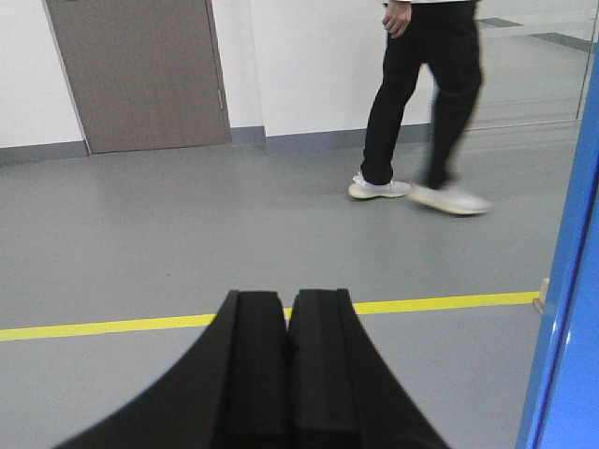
nearer the camera? the point at <346, 115> or the point at <484, 359>
=> the point at <484, 359>
nearer the camera? the point at <479, 151> or the point at <305, 199>
=> the point at <305, 199>
nearer the camera? the point at <118, 343> or the point at <372, 49>
=> the point at <118, 343>
What's the z-distance of the point at <242, 237> from the camera? Round it. Write numbers in words.
=> one hundred eighty-five centimetres
I'm wondering how far the point at <484, 359> is from the point at <372, 49>. Round it. Write numbers in words.
=> one hundred seventy-four centimetres
